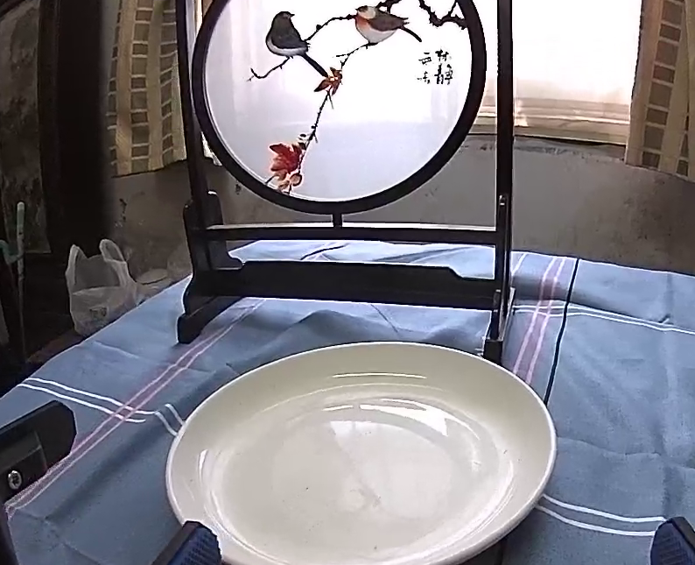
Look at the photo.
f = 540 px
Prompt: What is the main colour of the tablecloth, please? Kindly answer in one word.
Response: Blue

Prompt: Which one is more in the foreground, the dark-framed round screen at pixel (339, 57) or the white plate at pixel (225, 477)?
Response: The white plate.

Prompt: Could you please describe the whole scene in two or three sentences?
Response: An empty plate sits on a cloth-covered table, in front of a dark stand holding a round panel decorated with two birds on a branch. Behind it are a bright window and patterned curtains, and a plastic bag is visible on the left. Parts of a gripper show at the lower edges.

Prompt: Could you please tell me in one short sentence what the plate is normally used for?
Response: It is normally used for serving or holding food.

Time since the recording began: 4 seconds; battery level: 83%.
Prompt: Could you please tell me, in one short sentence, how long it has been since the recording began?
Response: It has been 4 seconds since the recording began.

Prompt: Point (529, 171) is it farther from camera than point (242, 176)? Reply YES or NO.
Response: YES.

